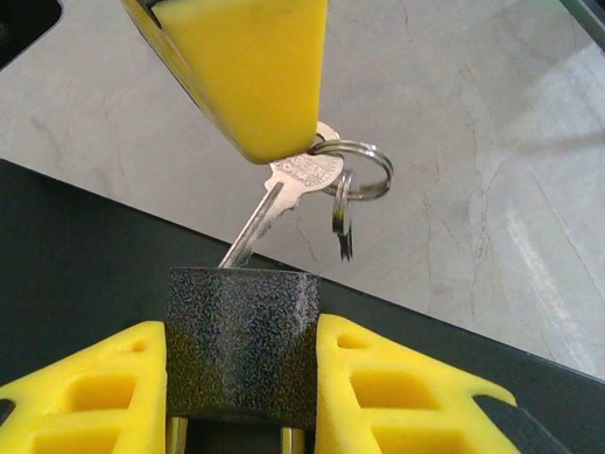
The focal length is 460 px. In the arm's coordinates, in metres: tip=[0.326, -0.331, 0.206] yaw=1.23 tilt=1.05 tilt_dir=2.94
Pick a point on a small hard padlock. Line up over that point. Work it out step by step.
Small hard padlock: pixel (241, 361)
Where the gripper would land: (242, 348)
Error right in the picture ≈ 0.001 m
Error up in the picture ≈ -0.004 m
Picture right, in the arm's axes = (cos(yaw), sin(yaw)) = (cos(1.23), sin(1.23)) = (0.334, 0.942)
Picture up, in the arm's axes = (-sin(yaw), cos(yaw)) = (-0.942, 0.334)
Move = error right * picture right + error up * picture up = 0.001 * (0.334, 0.942) + (-0.004) * (-0.942, 0.334) = (0.004, 0.000) m
New position = tip + move = (0.326, -0.331) + (0.004, 0.000) = (0.330, -0.331) m
Length of the move = sqrt(0.004^2 + 0.000^2) = 0.004 m
Lined up before moving (within 0.02 m)? 0.004 < 0.02, so yes
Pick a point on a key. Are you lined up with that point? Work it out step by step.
Key: pixel (282, 200)
Where the gripper would land: (242, 348)
Error right in the picture ≈ 0.011 m
Error up in the picture ≈ 0.029 m
Picture right, in the arm's axes = (cos(yaw), sin(yaw)) = (cos(1.23), sin(1.23)) = (0.334, 0.942)
Picture up, in the arm's axes = (-sin(yaw), cos(yaw)) = (-0.942, 0.334)
Move = error right * picture right + error up * picture up = 0.011 * (0.334, 0.942) + 0.029 * (-0.942, 0.334) = (-0.024, 0.020) m
New position = tip + move = (0.326, -0.331) + (-0.024, 0.020) = (0.302, -0.311) m
Length of the move = sqrt((-0.024)^2 + 0.020^2) = 0.031 m
Lined up (within 0.02 m)? 0.031 >= 0.02, so no
